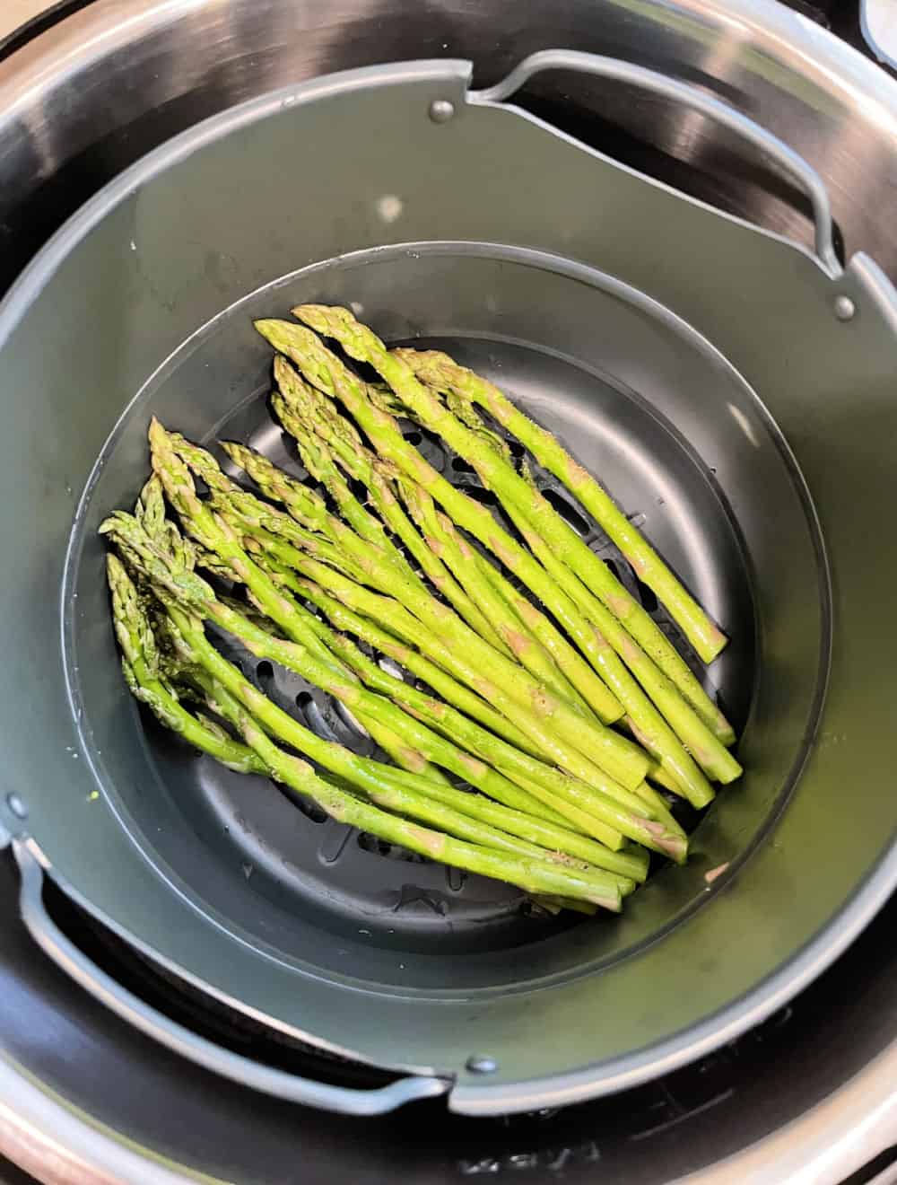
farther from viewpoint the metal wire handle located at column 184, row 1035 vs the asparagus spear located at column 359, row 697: The asparagus spear.
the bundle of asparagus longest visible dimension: 18.1 centimeters.
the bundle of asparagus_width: 11.8 centimeters.
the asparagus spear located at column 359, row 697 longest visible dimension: 17.5 centimeters.
